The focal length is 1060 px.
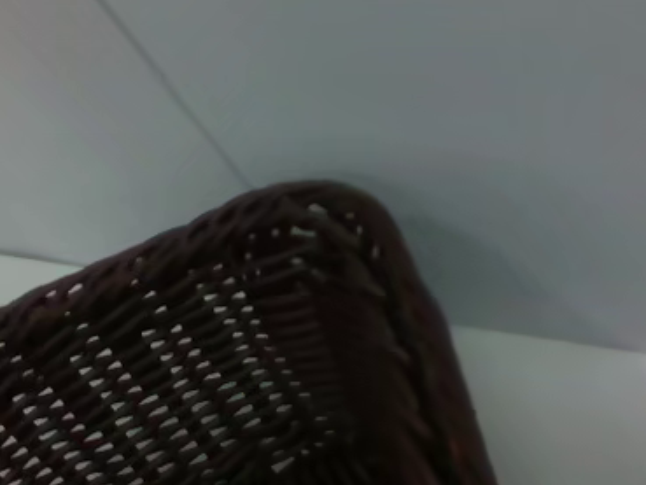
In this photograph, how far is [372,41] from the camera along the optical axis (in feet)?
0.85

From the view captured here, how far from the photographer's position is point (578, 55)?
0.23 meters

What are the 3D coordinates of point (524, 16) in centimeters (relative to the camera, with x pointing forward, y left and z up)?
(22.9, -4.3, 4.8)

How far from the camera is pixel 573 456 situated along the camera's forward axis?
1.078 feet

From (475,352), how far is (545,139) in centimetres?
12.6

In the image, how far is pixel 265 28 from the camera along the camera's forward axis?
10.74 inches

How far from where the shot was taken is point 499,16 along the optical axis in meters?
0.23

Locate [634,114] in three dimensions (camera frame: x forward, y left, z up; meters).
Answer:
(0.241, -0.069, 0.028)

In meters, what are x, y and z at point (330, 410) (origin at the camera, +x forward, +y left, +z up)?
(0.352, -0.002, -0.056)

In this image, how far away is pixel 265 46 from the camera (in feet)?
0.92

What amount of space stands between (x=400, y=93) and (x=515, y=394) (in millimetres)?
127

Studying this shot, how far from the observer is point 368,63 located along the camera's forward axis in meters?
0.27

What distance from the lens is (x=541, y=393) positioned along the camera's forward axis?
348 mm

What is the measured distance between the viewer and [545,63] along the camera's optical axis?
0.786 feet
